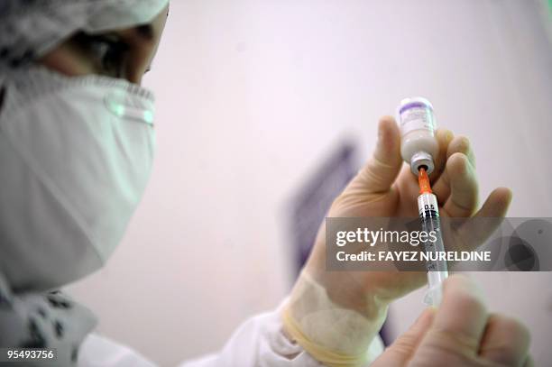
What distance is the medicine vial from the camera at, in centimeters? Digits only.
35.1

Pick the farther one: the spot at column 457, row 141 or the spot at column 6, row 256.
spot at column 457, row 141

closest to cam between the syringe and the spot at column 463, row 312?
spot at column 463, row 312

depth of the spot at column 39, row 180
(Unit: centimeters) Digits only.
28.4

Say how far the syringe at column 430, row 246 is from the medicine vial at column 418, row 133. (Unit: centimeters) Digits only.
8.2

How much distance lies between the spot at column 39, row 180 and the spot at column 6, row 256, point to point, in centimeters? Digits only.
4.7

